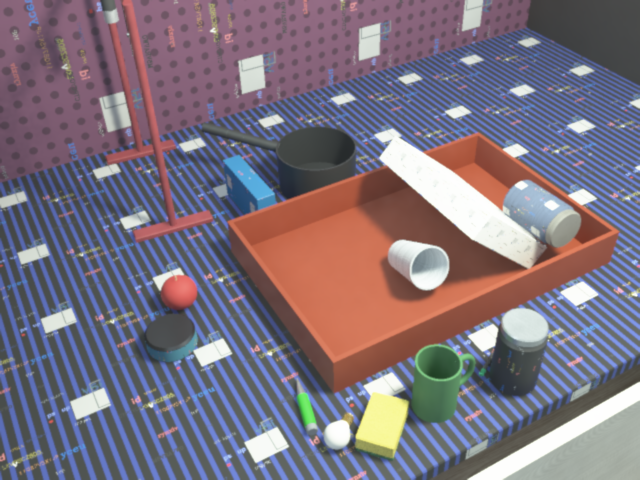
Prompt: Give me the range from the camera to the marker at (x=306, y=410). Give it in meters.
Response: Approx. 1.08 m.

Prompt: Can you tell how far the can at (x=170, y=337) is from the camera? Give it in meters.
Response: Approx. 1.18 m.

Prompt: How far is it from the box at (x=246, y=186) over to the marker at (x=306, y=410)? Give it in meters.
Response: Approx. 0.51 m.

